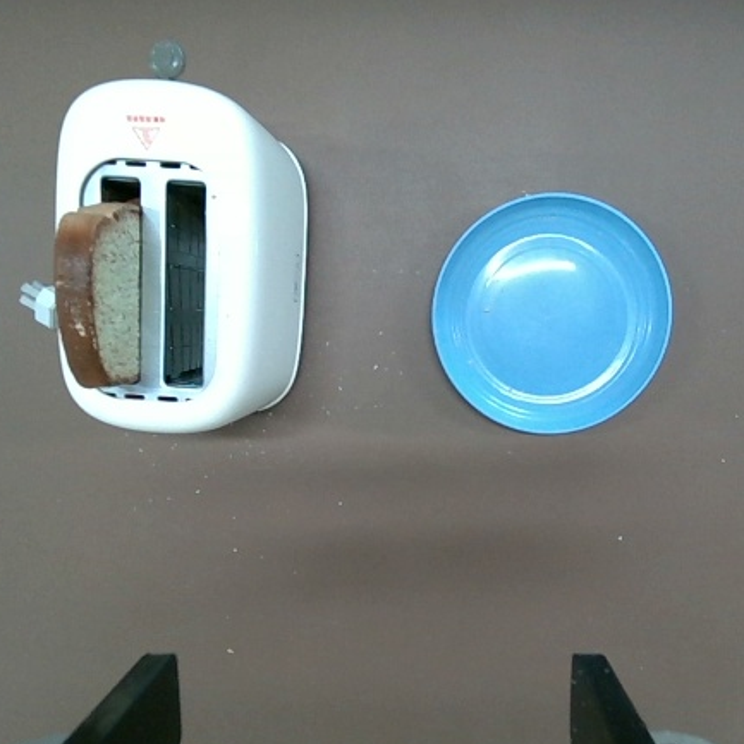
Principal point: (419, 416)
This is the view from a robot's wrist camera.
Query: Give three numbers, x, y, z, in cm: the position of the slice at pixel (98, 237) relative to the camera, with axes x right, y down, z forward.
Result: (-17.5, -9.7, 36.0)
Query: What is the position of the toaster relative to the gripper's fingertip point, as x, y, z in cm with camera axes x right, y down, z forward?
Result: (-14.7, -23.0, 24.3)
